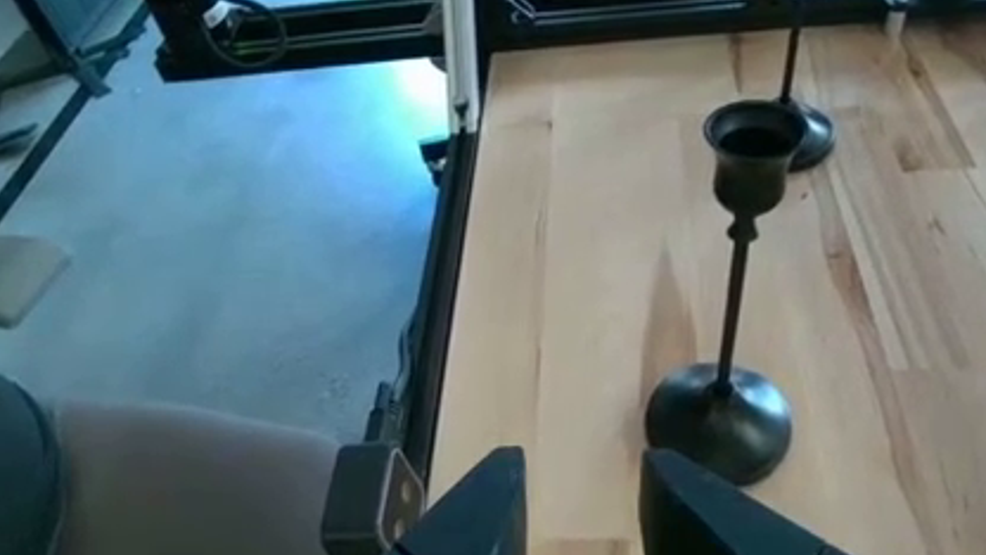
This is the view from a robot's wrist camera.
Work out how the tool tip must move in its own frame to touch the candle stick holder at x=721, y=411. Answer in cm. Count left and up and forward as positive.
(-8.1, -9.7, 22.3)
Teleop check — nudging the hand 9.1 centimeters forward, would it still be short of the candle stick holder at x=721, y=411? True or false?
True
